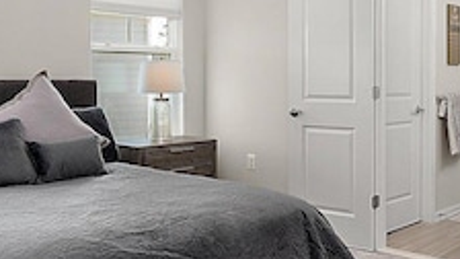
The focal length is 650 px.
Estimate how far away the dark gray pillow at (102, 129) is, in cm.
398.8
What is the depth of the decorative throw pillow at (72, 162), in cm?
329.3
